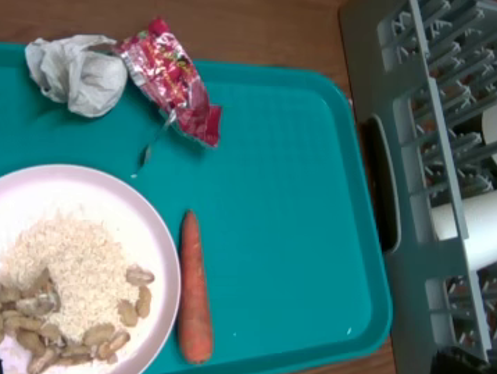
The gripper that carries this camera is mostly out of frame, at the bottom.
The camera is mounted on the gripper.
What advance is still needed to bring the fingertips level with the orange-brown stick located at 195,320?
22.1 centimetres
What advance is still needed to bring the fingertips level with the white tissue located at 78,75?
29.6 centimetres
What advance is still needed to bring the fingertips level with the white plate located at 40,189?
26.1 centimetres
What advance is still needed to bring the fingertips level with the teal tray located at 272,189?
35.0 centimetres
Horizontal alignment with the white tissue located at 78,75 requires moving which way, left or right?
left
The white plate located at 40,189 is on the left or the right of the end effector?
left
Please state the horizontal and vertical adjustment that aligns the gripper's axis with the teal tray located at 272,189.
5.7 centimetres right, 11.7 centimetres down
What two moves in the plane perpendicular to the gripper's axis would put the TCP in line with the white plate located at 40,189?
14.2 centimetres left, 7.8 centimetres down
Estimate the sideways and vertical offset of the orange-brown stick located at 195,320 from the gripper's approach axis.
1.8 centimetres left, 17.8 centimetres down
